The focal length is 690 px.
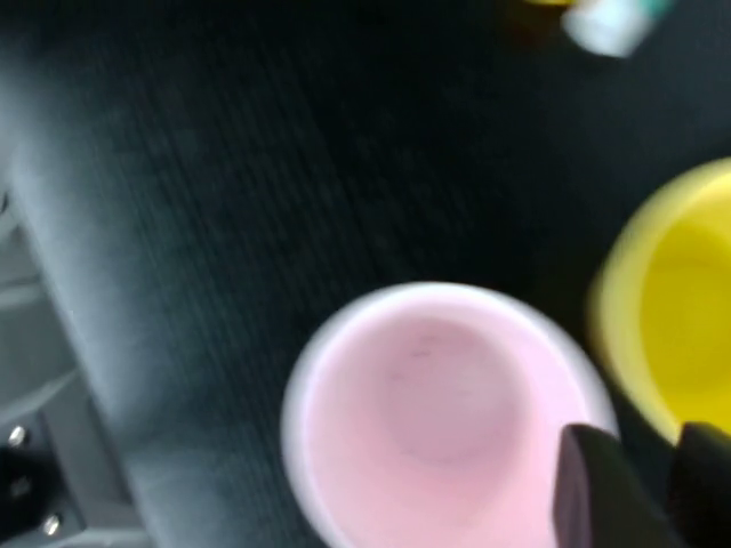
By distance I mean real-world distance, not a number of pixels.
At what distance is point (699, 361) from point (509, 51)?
0.130 m

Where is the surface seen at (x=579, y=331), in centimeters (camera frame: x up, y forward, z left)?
(-1.8, 24.9, -8.0)

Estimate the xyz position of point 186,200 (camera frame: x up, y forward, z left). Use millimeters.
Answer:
(32, 269, 66)

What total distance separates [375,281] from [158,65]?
12.1 centimetres

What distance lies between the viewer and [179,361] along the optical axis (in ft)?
0.877

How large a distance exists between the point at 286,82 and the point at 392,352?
0.111m

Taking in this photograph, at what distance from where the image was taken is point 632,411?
246 millimetres

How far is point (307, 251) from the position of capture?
26.2 centimetres

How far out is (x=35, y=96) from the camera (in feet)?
0.913

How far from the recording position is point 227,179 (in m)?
0.267

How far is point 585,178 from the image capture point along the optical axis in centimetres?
25.1

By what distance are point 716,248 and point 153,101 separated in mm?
215

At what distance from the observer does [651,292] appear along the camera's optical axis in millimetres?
246

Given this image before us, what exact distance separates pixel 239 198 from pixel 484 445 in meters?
0.131

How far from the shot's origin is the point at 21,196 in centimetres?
27.8

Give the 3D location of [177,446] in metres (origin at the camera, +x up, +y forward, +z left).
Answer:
(-0.064, 0.267, 0.069)

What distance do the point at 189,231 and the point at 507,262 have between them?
122mm

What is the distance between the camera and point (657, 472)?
9.61 inches
